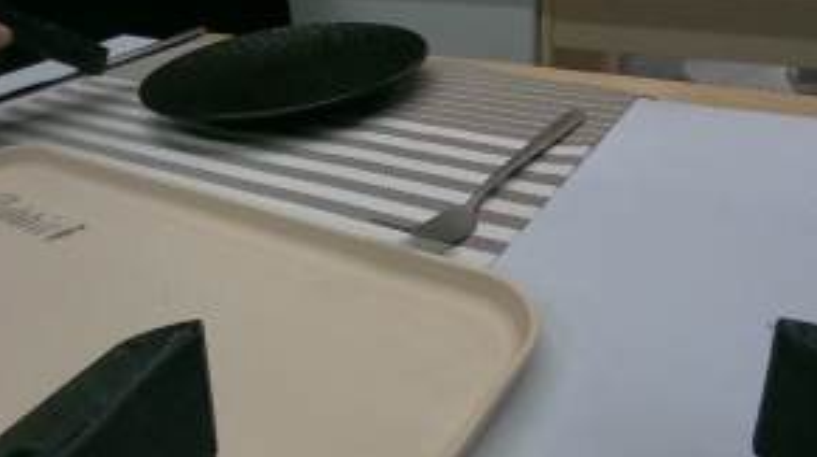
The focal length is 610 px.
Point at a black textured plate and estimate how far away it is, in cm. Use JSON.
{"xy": [282, 71], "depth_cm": 46.8}
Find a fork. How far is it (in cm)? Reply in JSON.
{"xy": [450, 225], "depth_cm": 28.5}
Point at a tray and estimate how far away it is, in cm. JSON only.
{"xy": [37, 253], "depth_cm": 29.5}
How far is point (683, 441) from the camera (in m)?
0.18
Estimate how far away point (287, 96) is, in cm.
43.1
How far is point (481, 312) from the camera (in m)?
0.23
